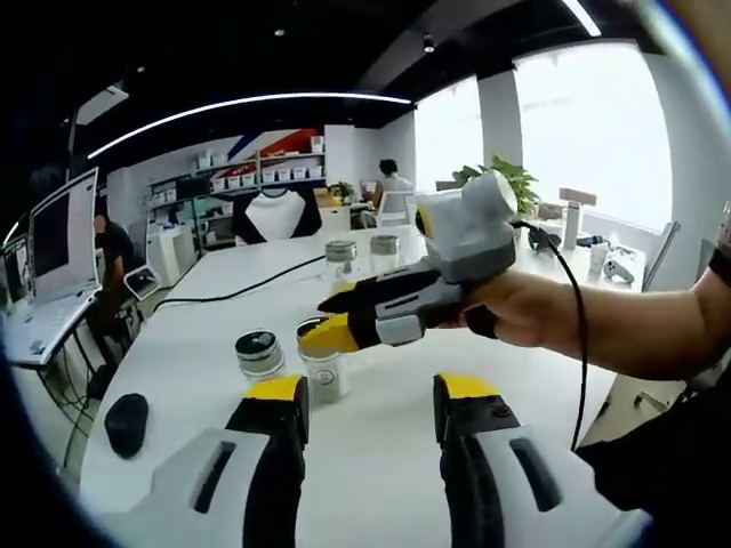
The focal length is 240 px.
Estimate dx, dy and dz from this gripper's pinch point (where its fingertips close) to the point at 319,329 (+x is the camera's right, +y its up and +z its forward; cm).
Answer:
(-4.0, 0.5, 5.9)

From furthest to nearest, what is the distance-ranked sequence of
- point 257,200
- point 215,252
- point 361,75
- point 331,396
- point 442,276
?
point 361,75, point 257,200, point 215,252, point 331,396, point 442,276

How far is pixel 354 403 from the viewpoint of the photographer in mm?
237

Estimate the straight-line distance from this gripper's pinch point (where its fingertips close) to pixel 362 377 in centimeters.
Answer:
17.4

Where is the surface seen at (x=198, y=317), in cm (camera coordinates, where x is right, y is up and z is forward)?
(-37.1, -9.6, 40.5)

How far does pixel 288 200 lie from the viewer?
119.8 centimetres

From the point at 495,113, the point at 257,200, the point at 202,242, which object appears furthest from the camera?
the point at 202,242

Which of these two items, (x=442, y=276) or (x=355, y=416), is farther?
(x=355, y=416)

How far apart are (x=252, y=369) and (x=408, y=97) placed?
4.637 metres

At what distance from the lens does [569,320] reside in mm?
141

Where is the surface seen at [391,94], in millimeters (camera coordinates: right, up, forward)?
(326, 3222, 3466)

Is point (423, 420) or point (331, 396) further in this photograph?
point (331, 396)

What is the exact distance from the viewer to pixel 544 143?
1.800 metres

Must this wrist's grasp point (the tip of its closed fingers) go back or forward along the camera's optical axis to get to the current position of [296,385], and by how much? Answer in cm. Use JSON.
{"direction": "back", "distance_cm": 2.7}

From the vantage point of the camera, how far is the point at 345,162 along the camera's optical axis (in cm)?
491.9

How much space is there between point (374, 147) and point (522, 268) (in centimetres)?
533.6

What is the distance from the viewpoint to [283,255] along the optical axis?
840mm

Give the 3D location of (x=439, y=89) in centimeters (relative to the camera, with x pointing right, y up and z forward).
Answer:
(104.4, 289.3, 288.6)

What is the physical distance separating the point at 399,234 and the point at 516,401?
0.967 meters

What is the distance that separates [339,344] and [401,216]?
8.860 feet

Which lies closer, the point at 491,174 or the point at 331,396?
the point at 491,174

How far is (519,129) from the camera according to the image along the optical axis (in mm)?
2005

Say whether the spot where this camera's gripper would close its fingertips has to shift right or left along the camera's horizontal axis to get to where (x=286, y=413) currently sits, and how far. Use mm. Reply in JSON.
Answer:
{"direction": "left", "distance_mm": 30}

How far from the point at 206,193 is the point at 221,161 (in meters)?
1.775

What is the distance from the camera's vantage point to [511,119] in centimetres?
204.2

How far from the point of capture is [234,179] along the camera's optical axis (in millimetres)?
4189

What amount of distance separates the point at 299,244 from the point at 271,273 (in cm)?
36.6
